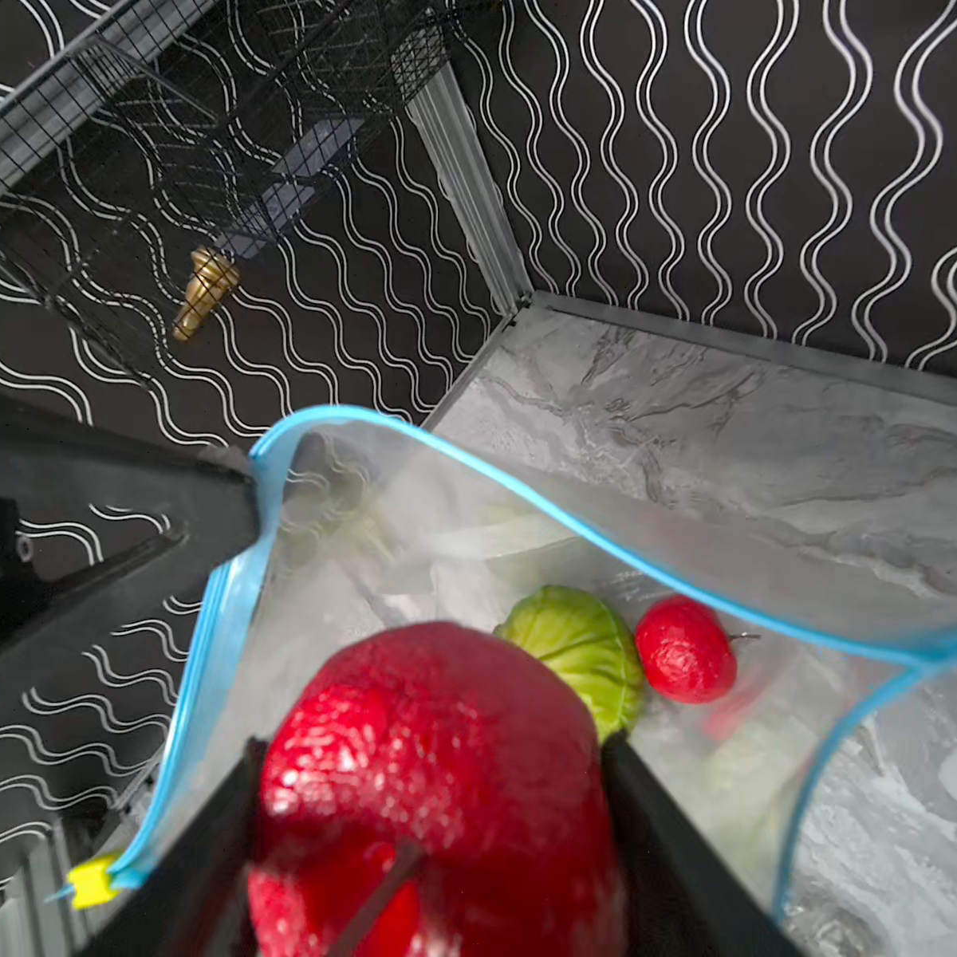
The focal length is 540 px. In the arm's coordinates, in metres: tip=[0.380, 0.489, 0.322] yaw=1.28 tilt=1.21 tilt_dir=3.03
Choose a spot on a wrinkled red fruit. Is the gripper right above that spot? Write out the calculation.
Wrinkled red fruit: pixel (435, 742)
Where the gripper would land: (431, 769)
Error right in the picture ≈ 0.011 m
Error up in the picture ≈ -0.002 m
Picture right, in the arm's axes = (cos(yaw), sin(yaw)) = (cos(1.28), sin(1.28)) = (0.287, 0.958)
Picture up, in the arm's axes = (-sin(yaw), cos(yaw)) = (-0.958, 0.287)
Move = error right × picture right + error up × picture up = 0.011 × (0.287, 0.958) + (-0.002) × (-0.958, 0.287) = (0.005, 0.010) m
Target = tip + move = (0.380, 0.489) + (0.005, 0.010) = (0.385, 0.499) m
Length of the move = √(0.005² + 0.010²) = 0.011 m
Lined up (within 0.02 m)? 0.011 < 0.02, so yes
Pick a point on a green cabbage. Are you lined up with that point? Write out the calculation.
Green cabbage: pixel (563, 626)
Where the gripper would land: (431, 769)
Error right in the picture ≈ -0.015 m (as if seen from straight overhead; perspective puts the point's pixel right of the landing spot)
Error up in the picture ≈ 0.120 m
Picture right, in the arm's axes = (cos(yaw), sin(yaw)) = (cos(1.28), sin(1.28)) = (0.287, 0.958)
Picture up, in the arm's axes = (-sin(yaw), cos(yaw)) = (-0.958, 0.287)
Move = error right × picture right + error up × picture up = -0.015 × (0.287, 0.958) + 0.120 × (-0.958, 0.287) = (-0.119, 0.020) m
Target = tip + move = (0.380, 0.489) + (-0.119, 0.020) = (0.261, 0.509) m
Length of the move = √((-0.119)² + 0.020²) = 0.121 m
Lined up (within 0.02 m)? 0.121 ≥ 0.02, so no
